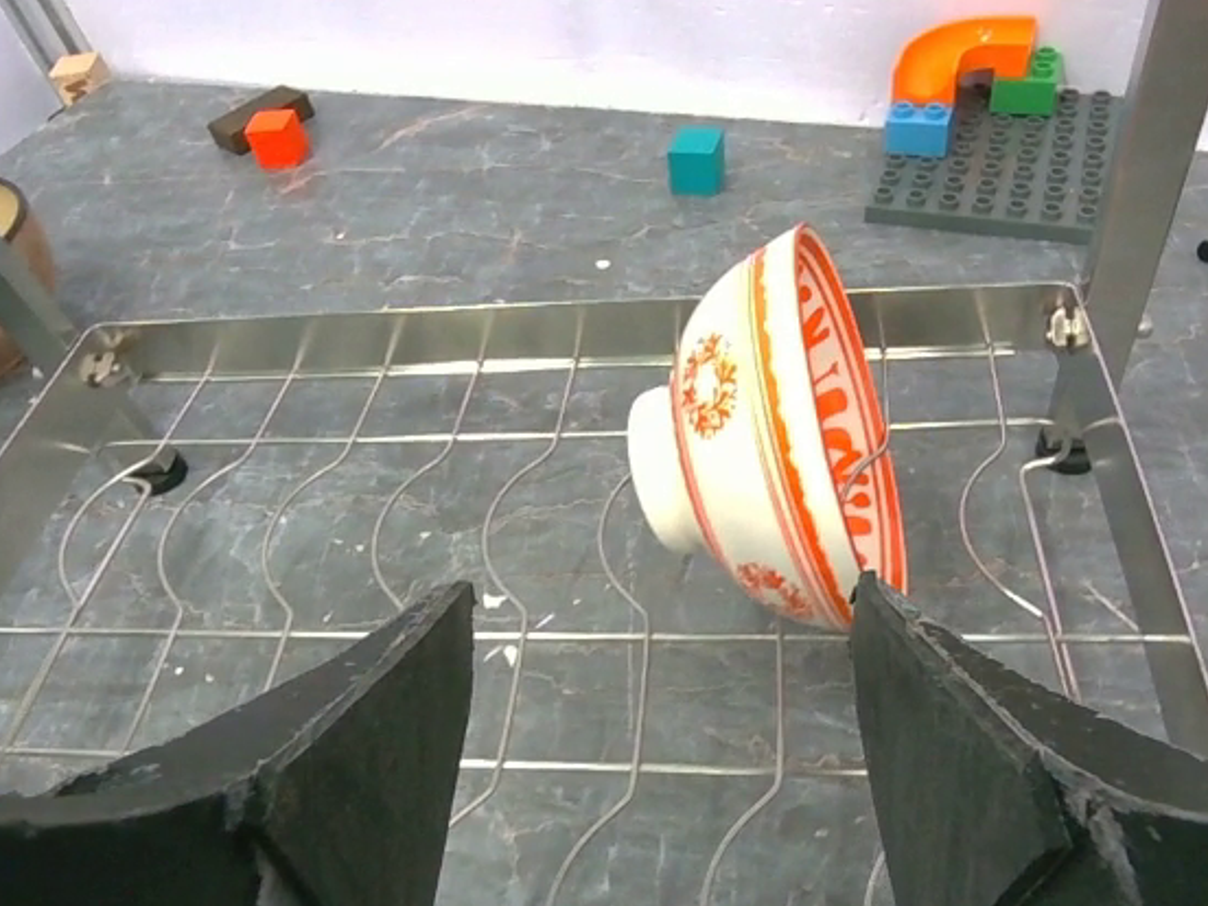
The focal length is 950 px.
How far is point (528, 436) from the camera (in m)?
0.399
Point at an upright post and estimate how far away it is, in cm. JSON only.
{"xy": [1182, 99], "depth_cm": 25.4}
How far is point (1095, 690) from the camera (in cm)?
30.1
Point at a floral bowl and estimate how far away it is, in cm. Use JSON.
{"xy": [767, 438], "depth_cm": 21.6}
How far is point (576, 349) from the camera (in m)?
0.351
